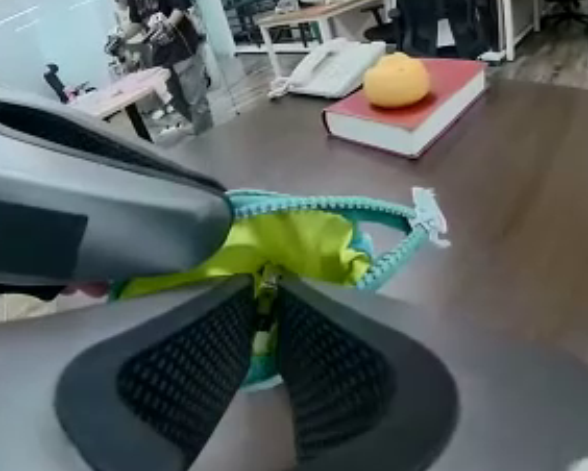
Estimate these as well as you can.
distance between pixel (501, 28) and pixel (311, 321) (inches):
117
3D distance between the pouch at pixel (295, 244) and pixel (413, 155) (inches):
13
depth at pixel (407, 13) (inches):
56
pixel (213, 167) → pixel (407, 13) length (inches):
64
spatial distance pixel (326, 349) to pixel (507, 326) (inches):
8
distance from camera to the pouch at pixel (295, 244) (inches):
5
pixel (501, 28) depth (from camera) (inches):
76
